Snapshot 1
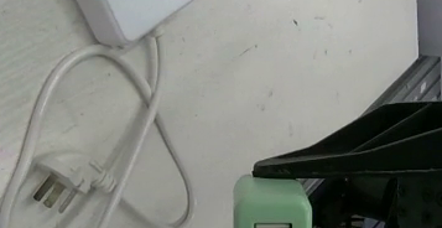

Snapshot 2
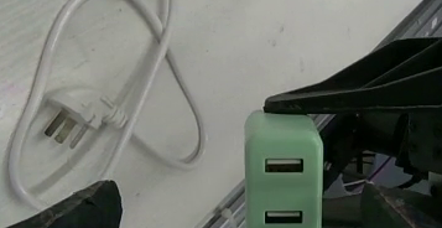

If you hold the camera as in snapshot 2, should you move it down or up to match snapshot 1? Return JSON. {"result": "up"}
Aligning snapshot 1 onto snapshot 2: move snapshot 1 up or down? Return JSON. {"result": "up"}
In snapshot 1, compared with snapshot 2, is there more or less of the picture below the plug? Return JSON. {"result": "less"}
